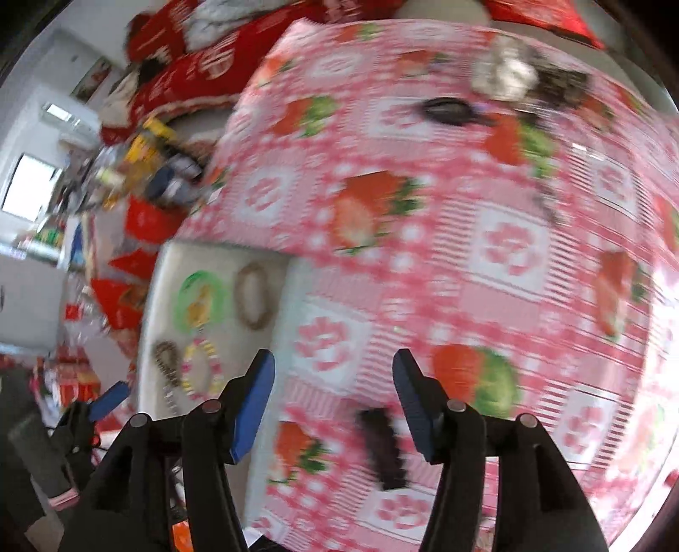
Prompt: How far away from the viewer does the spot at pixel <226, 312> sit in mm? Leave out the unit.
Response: 254

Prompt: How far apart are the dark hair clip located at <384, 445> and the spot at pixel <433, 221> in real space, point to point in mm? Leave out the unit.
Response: 186

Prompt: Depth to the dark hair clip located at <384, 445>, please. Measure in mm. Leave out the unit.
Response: 177

